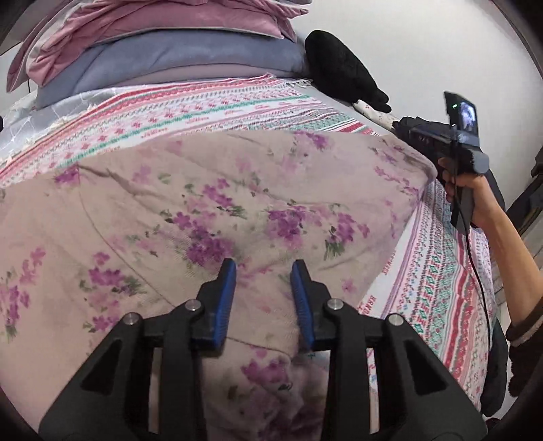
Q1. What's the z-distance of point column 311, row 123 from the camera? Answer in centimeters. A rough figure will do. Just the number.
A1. 33

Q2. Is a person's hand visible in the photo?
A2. Yes, a hand is visible on the right side.

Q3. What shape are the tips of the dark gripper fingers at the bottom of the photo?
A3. Narrow and rounded

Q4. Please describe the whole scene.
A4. A pale cloth item with a purple flower print is spread over a bed with a striped, patterned cover. Two dark gripper fingers reach in from the bottom, and a person's hand holds a black device at the right. Folded cloth or pillows and some black items lie towards the back.

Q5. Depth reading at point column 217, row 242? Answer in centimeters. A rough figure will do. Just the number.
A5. 12

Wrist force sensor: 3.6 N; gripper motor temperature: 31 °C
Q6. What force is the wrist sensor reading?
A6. 3.6 N

